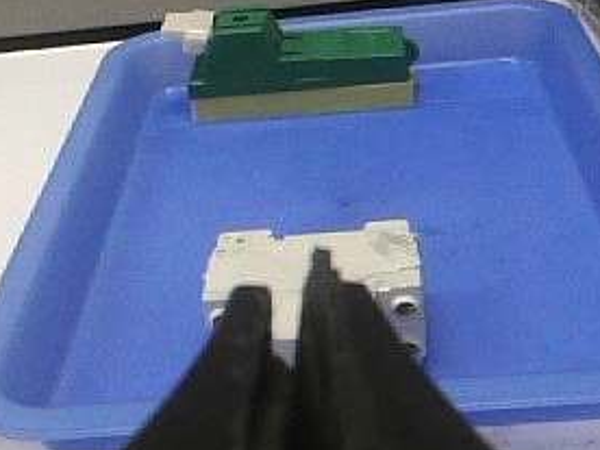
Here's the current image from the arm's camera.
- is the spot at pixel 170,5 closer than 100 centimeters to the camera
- Yes
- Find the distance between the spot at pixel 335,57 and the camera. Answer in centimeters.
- The camera is 54.3 centimeters from the spot at pixel 335,57.
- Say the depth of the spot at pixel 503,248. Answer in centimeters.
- 43.8 centimeters, roughly.
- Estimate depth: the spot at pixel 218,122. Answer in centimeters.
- About 56.2 centimeters.
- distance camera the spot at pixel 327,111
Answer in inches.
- Its depth is about 21.8 inches.
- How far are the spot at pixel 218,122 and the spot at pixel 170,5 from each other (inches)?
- It's about 5.9 inches.
